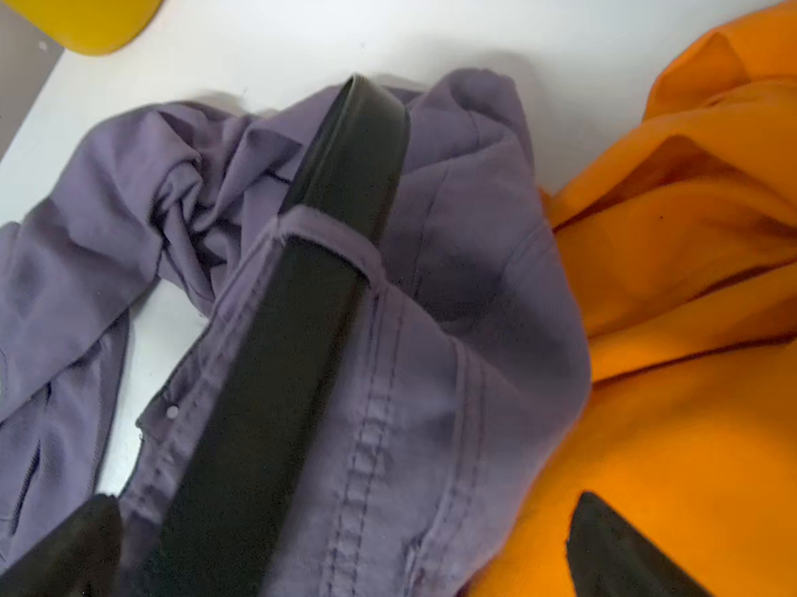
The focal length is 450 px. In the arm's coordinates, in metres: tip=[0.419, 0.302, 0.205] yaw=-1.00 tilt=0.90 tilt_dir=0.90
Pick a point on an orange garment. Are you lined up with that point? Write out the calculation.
Orange garment: at (750, 313)
Going straight down, the gripper lands at: (404, 498)
Offset right in the image: about 0.125 m
Offset up in the image: about 0.062 m
Image right, in the arm's axes = (cos(yaw), sin(yaw)) = (cos(-1.00), sin(-1.00)) = (0.540, -0.841)
Image up, in the arm's axes = (-sin(yaw), cos(yaw)) = (0.841, 0.540)
Move = offset right * image right + offset up * image up = 0.125 * (0.540, -0.841) + 0.062 * (0.841, 0.540) = (0.120, -0.072) m
Target = tip + move = (0.419, 0.302) + (0.120, -0.072) = (0.539, 0.230) m
Length of the move = sqrt(0.120^2 + (-0.072)^2) = 0.140 m
Lined up (within 0.02 m)? 0.140 >= 0.02, so no
